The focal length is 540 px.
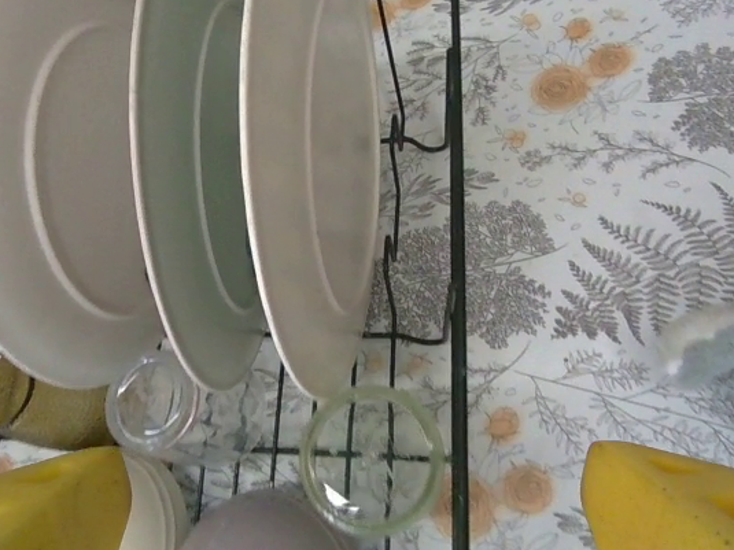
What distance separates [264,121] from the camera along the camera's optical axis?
0.17m

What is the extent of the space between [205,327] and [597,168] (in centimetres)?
28.9

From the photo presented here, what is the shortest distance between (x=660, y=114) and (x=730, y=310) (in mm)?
167

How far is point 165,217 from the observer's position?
7.79 inches

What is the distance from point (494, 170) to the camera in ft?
1.30

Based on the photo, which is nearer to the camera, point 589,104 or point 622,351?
point 622,351

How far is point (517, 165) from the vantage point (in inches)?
15.49

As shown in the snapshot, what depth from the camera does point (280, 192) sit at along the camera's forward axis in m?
0.19

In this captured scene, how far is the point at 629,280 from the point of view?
34.8 centimetres

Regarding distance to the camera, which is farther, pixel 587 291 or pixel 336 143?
pixel 587 291

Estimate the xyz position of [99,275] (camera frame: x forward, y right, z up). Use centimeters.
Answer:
(29.2, -14.9, 0.0)

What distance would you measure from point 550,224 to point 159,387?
273mm

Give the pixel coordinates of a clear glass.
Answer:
(155, 403)

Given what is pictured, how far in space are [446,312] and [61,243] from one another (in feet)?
0.77

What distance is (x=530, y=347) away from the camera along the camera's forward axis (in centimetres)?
35.0

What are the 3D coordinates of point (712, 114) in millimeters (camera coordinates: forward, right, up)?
(369, 236, 110)

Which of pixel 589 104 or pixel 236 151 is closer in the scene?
pixel 236 151

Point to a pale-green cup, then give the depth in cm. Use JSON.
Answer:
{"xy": [372, 461], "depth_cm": 35.1}

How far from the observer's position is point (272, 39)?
0.18 metres
